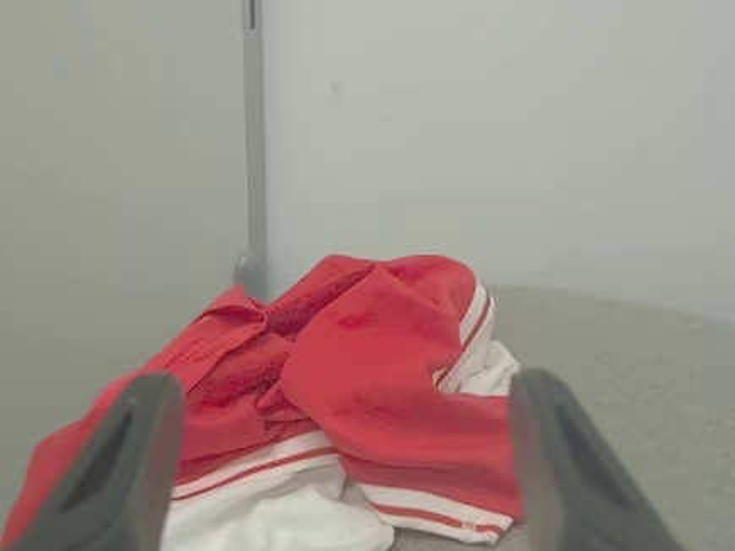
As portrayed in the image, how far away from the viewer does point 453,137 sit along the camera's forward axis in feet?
2.59

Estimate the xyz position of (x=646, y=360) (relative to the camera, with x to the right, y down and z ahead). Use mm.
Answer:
(160, 49, 473)

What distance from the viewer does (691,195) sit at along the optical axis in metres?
0.69

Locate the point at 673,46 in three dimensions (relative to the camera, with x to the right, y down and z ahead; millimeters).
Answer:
(240, -181, 663)

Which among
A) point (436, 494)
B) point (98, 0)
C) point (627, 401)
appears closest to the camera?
point (436, 494)

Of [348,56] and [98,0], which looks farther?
[348,56]

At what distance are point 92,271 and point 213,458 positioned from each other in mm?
437

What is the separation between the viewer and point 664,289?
2.372 ft

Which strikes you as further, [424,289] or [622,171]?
[622,171]

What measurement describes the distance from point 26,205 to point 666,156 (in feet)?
1.72

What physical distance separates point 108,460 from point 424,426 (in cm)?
25.8

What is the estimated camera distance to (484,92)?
75.9cm

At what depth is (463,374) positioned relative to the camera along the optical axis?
42.0 centimetres

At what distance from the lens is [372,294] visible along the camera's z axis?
1.222ft

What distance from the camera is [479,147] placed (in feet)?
2.56

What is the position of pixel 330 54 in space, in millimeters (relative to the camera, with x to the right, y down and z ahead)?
(-39, -216, 830)

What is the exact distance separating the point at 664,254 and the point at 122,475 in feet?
2.27

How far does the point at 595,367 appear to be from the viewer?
1.525ft

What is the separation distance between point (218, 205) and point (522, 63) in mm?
337

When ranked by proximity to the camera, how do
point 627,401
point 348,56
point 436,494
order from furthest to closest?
point 348,56
point 627,401
point 436,494

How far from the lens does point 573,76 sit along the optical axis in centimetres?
71.2

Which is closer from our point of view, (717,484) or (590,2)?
(717,484)

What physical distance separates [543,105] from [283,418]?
0.48m
